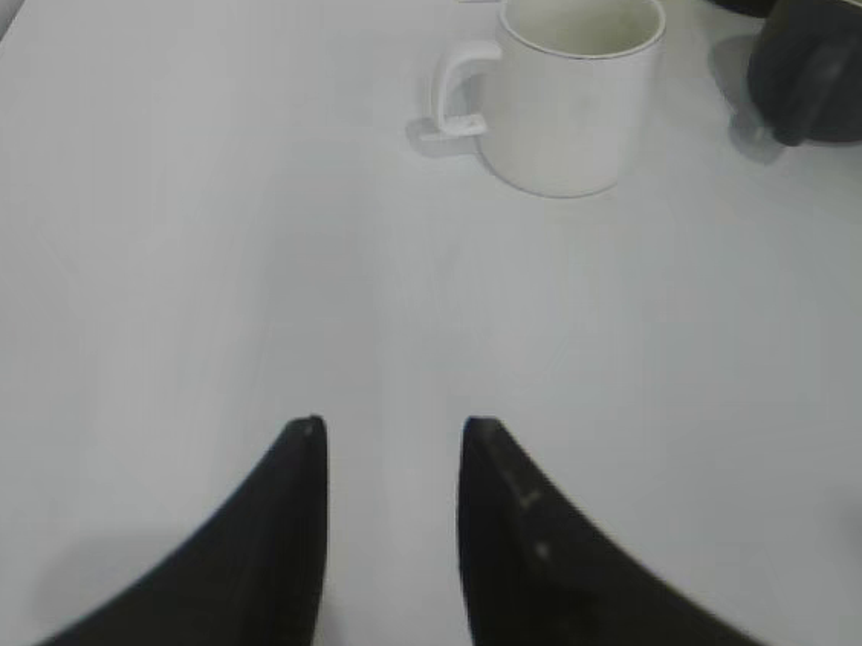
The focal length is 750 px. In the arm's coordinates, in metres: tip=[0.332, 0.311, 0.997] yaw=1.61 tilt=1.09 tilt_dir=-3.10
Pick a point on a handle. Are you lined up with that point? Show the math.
Handle: pixel (823, 72)
Where the gripper would land if it went straight down: below the picture
Offset right in the picture: about 0.226 m
Offset up in the picture: about 0.281 m
Picture right, in the arm's axes = (cos(yaw), sin(yaw)) = (cos(1.61), sin(1.61)) = (-0.039, 0.999)
Picture up, in the arm's axes = (-sin(yaw), cos(yaw)) = (-0.999, -0.039)
Move = offset right * picture right + offset up * picture up = 0.226 * (-0.039, 0.999) + 0.281 * (-0.999, -0.039) = (-0.290, 0.215) m
New position = tip + move = (0.332, 0.311) + (-0.290, 0.215) = (0.042, 0.526) m
Length of the move = sqrt((-0.290)^2 + 0.215^2) = 0.361 m
Lined up (within 0.02 m)? 0.361 >= 0.02, so no
